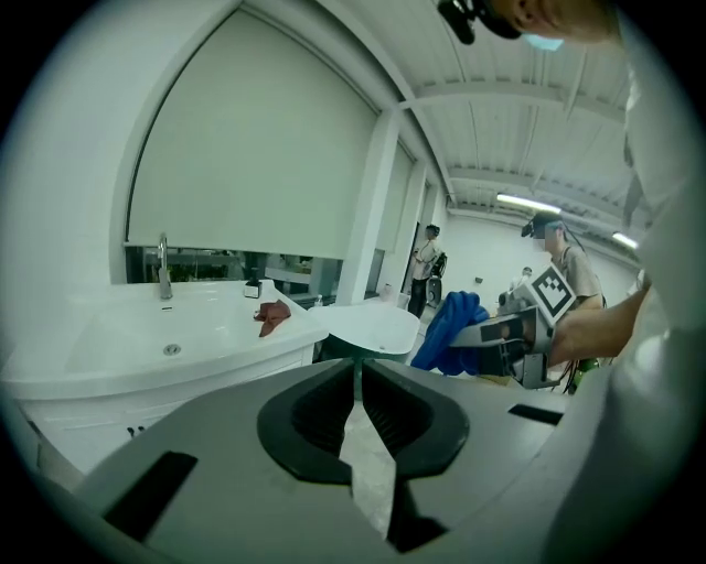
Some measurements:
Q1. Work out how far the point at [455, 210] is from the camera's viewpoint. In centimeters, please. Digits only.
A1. 316

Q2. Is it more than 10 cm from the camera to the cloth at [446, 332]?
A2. Yes

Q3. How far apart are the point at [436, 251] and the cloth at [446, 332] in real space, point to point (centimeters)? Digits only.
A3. 243

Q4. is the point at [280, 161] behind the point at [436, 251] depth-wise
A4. No

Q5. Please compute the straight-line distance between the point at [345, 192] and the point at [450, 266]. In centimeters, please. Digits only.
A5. 329

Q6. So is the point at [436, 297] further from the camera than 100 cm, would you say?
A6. Yes

